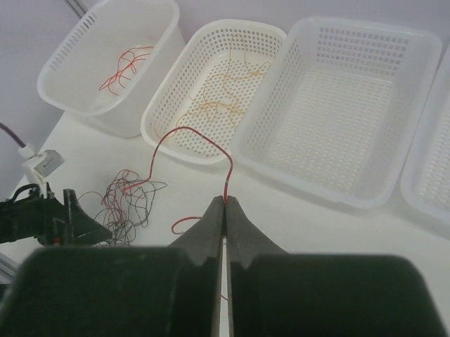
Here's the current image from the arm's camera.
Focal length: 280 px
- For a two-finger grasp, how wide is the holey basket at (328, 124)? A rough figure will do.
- Looks like 27 centimetres.
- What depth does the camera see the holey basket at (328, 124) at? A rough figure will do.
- Its depth is about 58 centimetres.
